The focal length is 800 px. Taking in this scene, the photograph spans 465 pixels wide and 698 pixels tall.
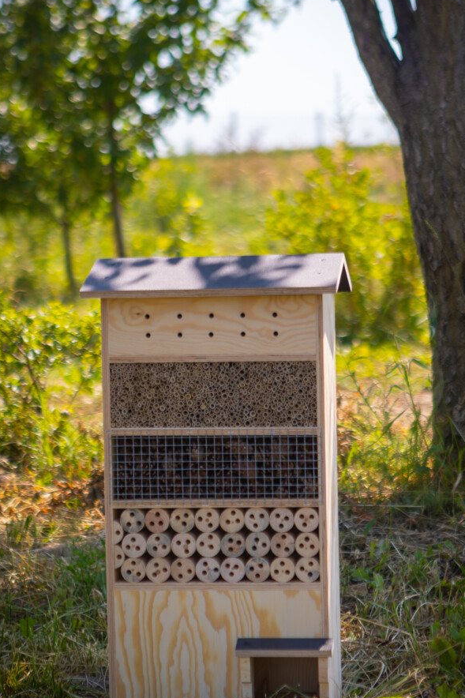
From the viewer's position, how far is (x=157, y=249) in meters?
8.89

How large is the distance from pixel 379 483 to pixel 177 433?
6.16ft

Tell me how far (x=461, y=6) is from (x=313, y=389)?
2.50 meters

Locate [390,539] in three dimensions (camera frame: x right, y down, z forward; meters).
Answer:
(0.71, 0.86, 3.60)

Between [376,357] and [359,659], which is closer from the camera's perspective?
[359,659]

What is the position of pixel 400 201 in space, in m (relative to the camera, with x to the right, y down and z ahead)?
(1.78, -1.55, 8.46)

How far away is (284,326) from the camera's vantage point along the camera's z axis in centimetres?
246

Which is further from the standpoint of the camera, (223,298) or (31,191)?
(31,191)

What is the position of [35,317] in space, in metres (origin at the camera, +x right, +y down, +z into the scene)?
(-1.13, -0.18, 4.60)

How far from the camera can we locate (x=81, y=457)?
4.60 m

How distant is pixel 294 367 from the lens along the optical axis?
2.47 meters

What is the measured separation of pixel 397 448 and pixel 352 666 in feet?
4.73

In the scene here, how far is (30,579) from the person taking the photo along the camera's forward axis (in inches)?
137

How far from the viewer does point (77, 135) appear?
7.70m

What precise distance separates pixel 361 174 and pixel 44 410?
354 centimetres

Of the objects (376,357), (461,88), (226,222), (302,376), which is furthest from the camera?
(226,222)

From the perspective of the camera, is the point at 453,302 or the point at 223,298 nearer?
the point at 223,298

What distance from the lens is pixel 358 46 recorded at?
13.6ft

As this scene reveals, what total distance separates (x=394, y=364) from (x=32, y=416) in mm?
2132

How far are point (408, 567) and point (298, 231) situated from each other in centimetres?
387

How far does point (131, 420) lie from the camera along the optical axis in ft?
8.35

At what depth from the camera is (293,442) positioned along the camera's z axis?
98.6 inches

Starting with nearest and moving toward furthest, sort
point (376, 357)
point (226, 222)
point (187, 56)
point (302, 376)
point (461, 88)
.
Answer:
point (302, 376) < point (461, 88) < point (376, 357) < point (187, 56) < point (226, 222)
